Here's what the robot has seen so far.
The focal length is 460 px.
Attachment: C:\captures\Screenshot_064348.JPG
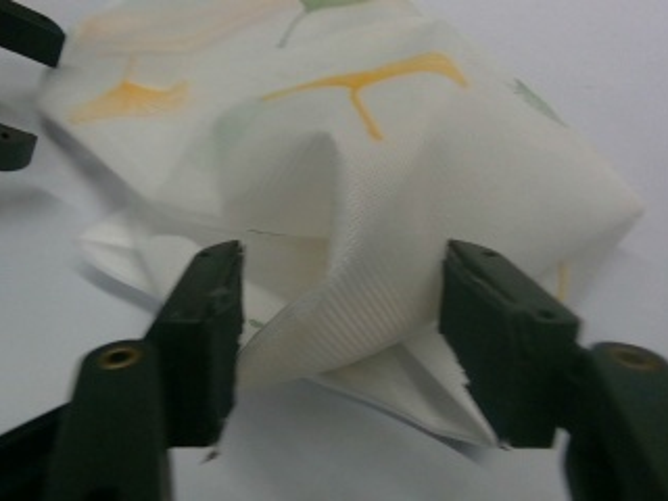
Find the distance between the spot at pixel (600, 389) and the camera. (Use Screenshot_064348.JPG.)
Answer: 6.4 centimetres
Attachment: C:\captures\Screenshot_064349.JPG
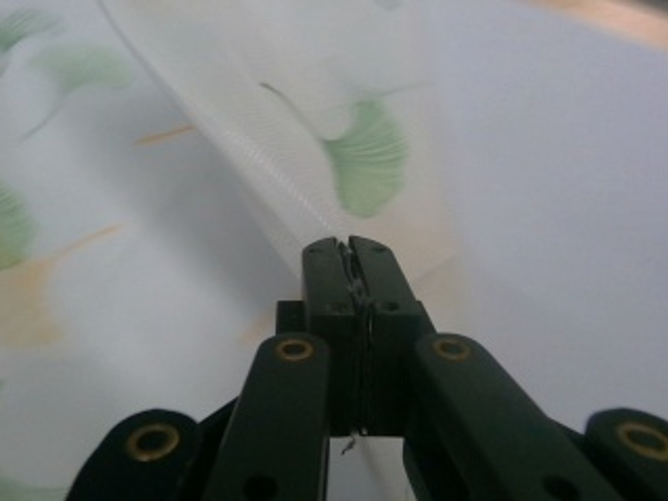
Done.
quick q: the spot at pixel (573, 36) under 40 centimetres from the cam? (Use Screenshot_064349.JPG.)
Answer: yes
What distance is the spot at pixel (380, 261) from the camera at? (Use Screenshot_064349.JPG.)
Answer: 10.4 centimetres
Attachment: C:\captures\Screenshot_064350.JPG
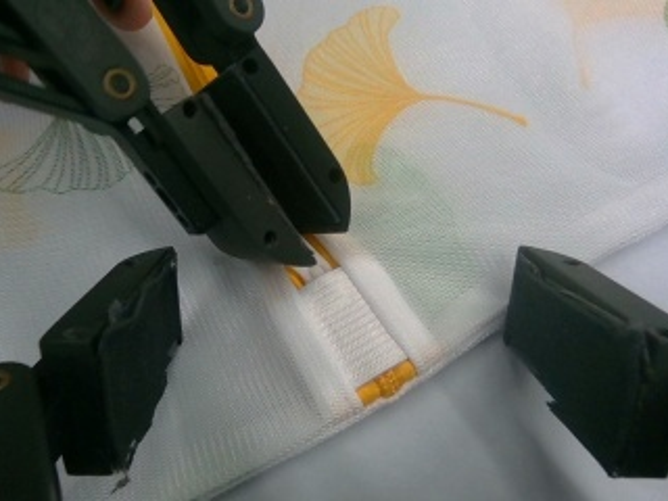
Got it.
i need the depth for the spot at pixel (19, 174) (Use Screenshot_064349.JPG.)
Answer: 19.7 centimetres
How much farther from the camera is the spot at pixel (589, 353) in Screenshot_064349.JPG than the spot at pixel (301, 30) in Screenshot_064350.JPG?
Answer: 4.1 centimetres
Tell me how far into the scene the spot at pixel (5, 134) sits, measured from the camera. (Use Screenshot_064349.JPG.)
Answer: 20.6 centimetres
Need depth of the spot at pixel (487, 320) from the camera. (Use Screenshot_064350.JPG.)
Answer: 9.5 centimetres
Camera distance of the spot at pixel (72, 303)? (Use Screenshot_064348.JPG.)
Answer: 17.3 centimetres
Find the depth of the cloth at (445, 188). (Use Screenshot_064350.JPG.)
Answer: 11.9 centimetres
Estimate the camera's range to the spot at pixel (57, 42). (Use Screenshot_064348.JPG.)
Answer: 22.1 centimetres
